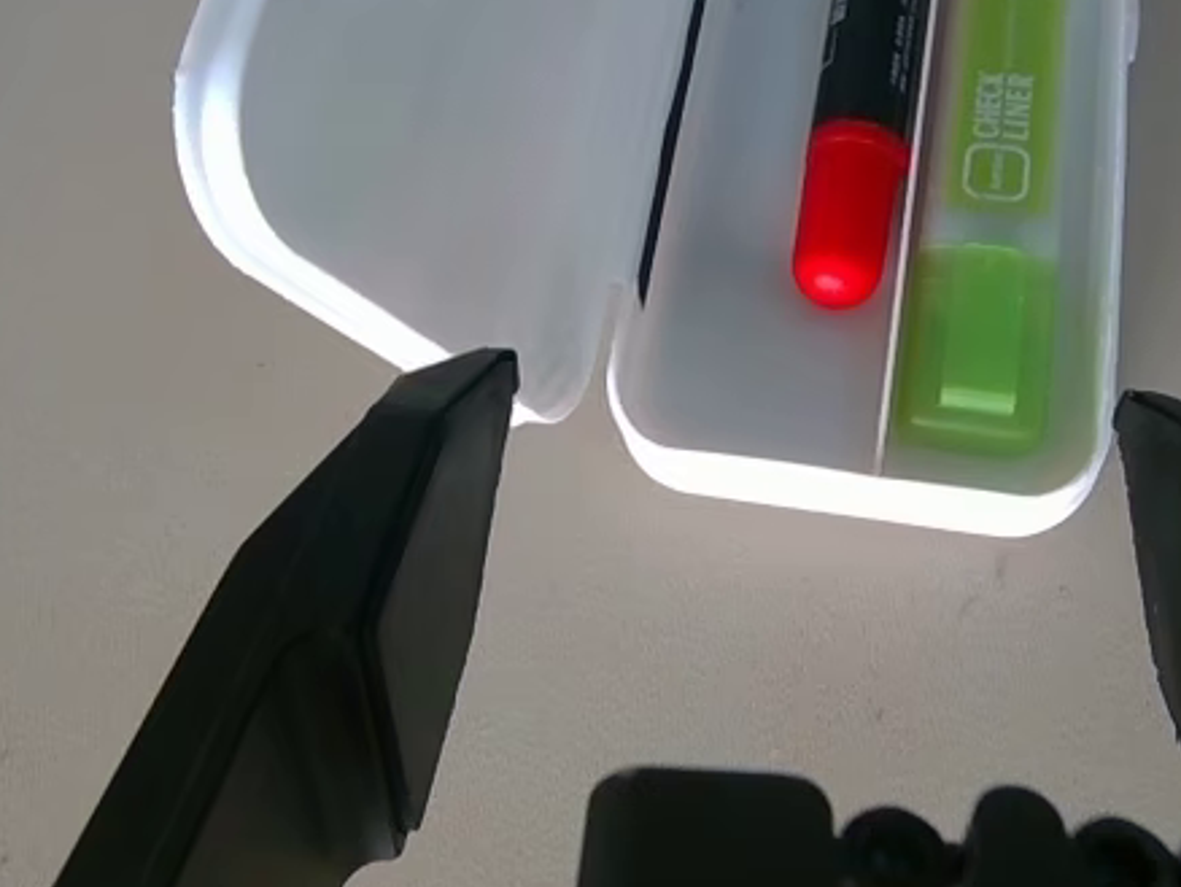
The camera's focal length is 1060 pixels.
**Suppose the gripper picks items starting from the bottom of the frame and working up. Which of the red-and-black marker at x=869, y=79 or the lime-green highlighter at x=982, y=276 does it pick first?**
the lime-green highlighter

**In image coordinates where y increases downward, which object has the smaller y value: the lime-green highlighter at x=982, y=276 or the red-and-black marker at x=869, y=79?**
the red-and-black marker

